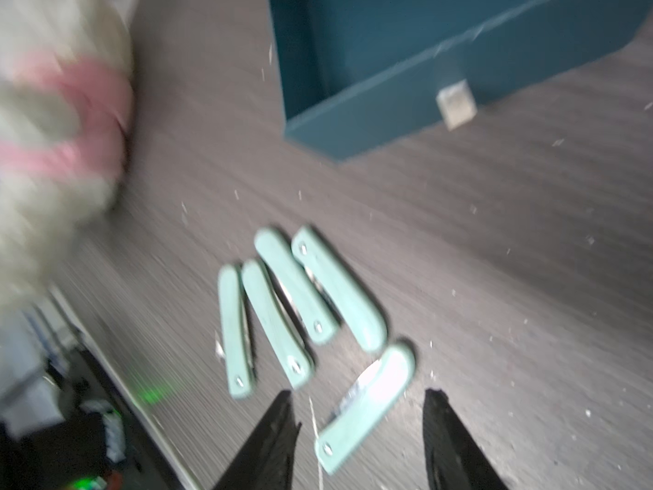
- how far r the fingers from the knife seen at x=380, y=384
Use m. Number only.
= 0.115
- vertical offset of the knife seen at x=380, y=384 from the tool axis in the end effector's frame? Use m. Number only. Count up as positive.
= -0.087
